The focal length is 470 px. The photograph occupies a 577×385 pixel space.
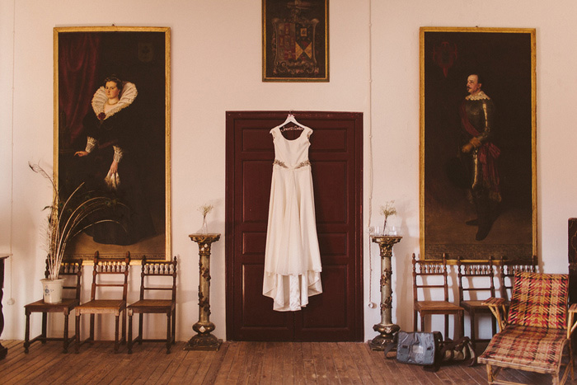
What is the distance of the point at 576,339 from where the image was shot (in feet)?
14.9

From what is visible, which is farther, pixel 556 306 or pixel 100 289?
pixel 100 289

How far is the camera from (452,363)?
171 inches

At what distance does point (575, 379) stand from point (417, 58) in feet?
11.5

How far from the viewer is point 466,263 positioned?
5148mm

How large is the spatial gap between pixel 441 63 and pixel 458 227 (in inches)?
72.7

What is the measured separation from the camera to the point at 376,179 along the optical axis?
519 cm

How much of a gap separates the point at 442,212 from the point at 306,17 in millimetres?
2649

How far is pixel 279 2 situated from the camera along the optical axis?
17.1 feet

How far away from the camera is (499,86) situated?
5211mm

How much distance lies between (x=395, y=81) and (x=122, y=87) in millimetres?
3053

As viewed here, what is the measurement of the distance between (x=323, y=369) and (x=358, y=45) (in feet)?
11.3

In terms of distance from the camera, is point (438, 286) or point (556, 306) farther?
point (438, 286)

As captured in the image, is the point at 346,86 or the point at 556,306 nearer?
the point at 556,306

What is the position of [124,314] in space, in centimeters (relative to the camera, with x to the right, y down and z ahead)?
(-172, 129, 490)

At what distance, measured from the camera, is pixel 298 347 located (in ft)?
16.1

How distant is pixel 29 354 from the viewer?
15.3ft

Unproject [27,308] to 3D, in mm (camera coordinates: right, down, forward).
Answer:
(-2634, 1174, 4695)

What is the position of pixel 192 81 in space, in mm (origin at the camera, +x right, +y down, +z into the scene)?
(-1072, -1242, 5191)

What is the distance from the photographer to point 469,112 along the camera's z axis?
520 cm

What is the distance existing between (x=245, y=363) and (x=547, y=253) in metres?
3.53
